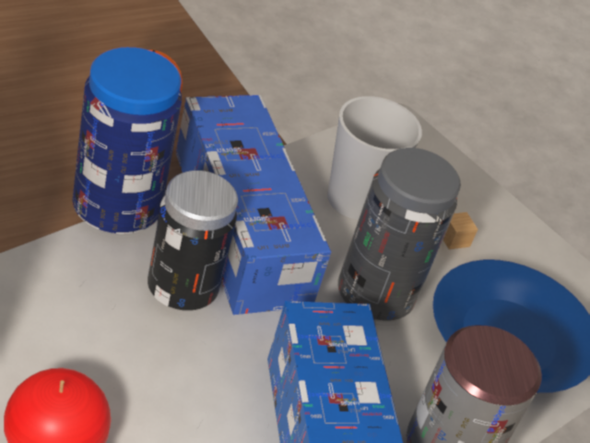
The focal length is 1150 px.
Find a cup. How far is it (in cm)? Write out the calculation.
Location: (361, 157)
Endpoints: (328, 190), (397, 103)
Size in the image = sqrt((397 - 328)^2 + (190 - 103)^2) = 111 px
Actual size: about 10.3 cm
Distance from the camera = focal length * actual size / size in the image = 1150 * 10.3 / 111 = 106.7 cm
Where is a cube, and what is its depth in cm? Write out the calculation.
Location: (460, 232)
Endpoints: (454, 249), (468, 215)
Size in the image = sqrt((468 - 454)^2 + (249 - 215)^2) = 37 px
Actual size: about 3.5 cm
Distance from the camera = focal length * actual size / size in the image = 1150 * 3.5 / 37 = 108.8 cm
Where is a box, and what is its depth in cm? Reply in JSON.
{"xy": [267, 206], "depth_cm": 96.6}
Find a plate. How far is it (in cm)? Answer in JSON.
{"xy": [520, 314], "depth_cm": 103.3}
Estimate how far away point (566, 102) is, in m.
2.56
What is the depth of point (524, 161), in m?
2.37
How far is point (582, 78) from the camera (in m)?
2.64
